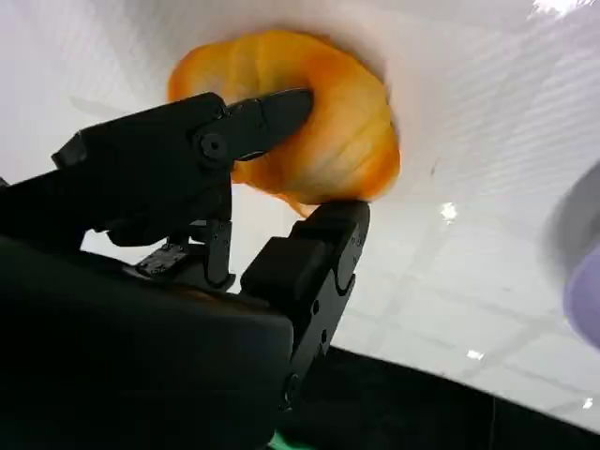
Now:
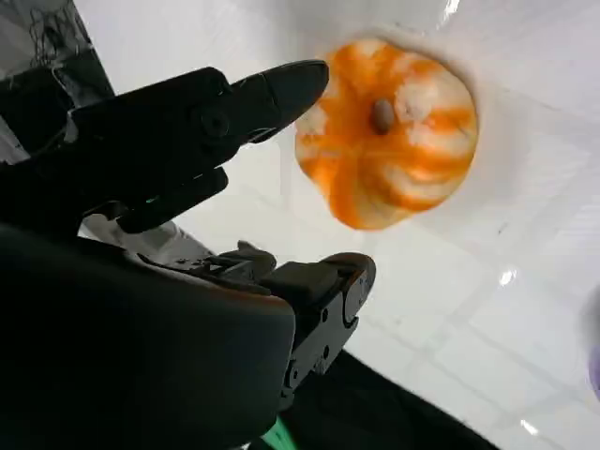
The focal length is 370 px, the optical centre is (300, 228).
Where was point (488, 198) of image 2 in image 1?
[410, 134]
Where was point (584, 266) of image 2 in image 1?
[535, 189]
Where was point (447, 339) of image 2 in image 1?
[406, 302]
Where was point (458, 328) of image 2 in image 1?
[414, 288]
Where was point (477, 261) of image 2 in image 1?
[416, 212]
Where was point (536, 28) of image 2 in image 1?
out of view
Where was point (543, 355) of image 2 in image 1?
[508, 295]
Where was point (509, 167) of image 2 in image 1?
[424, 88]
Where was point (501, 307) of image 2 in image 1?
[453, 256]
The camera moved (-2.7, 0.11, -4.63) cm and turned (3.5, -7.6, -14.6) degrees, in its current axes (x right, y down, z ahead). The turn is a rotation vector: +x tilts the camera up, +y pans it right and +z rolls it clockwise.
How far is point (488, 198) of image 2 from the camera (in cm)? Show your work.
Match in image 1: (410, 134)
Lens distortion: small
Without the rotation = (410, 134) rotated by (-3.5, 7.6, 14.6) degrees = (482, 191)
Parallax in y = 191 - 198 = -7 px, too small to triangulate
Depth by eye ≈ 19.6 cm
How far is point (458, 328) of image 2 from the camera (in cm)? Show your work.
Match in image 1: (414, 288)
Lens distortion: small
Without the rotation = (414, 288) rotated by (-3.5, 7.6, 14.6) degrees = (448, 350)
Parallax in y = 350 - 328 = 22 px
Pixels from centre = 350 - 228 = 122 px
Depth = (focal length × move down - pixels from centre × move ahead) / parallax = (370 × 0.11 - 122 × (-4.63)) / 22 = (40.7 - (-564.86)) / 22 = 605.56 / 22 = 27.5 cm
